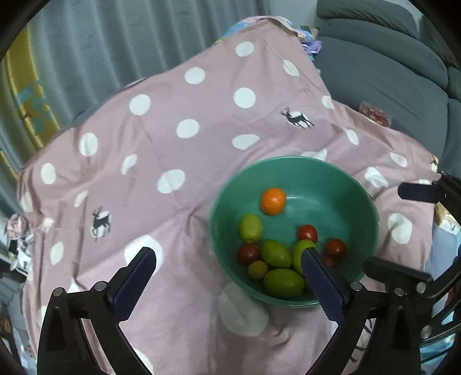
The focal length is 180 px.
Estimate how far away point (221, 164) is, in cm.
38.4
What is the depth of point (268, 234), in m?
0.26
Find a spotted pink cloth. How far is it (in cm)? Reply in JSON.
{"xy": [152, 159], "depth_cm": 43.3}
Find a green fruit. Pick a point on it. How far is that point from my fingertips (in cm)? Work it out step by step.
Where the fingertips would meet: pixel (228, 243), depth ≈ 13.1 cm
Green fruit: pixel (274, 253), depth ≈ 21.1 cm
Forward = object depth - fingertip depth = 21.1 - 13.1 = 8.0 cm
Right of the fingertips ≈ 5.7 cm
Down from the fingertips ≈ 3.6 cm
Total distance = sqrt(forward^2 + right^2 + down^2) = sqrt(8.0^2 + 5.7^2 + 3.6^2) = 10.5 cm
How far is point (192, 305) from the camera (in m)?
0.20
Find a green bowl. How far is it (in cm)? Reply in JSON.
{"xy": [324, 197], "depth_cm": 26.0}
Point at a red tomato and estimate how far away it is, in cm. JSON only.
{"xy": [306, 232], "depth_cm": 22.8}
